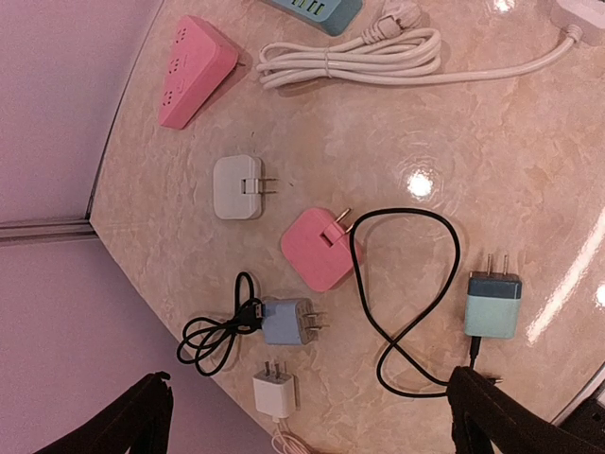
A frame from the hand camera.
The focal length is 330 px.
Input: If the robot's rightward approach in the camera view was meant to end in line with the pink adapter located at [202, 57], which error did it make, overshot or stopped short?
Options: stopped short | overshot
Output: overshot
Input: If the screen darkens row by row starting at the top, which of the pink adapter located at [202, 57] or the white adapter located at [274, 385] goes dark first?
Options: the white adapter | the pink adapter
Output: the pink adapter
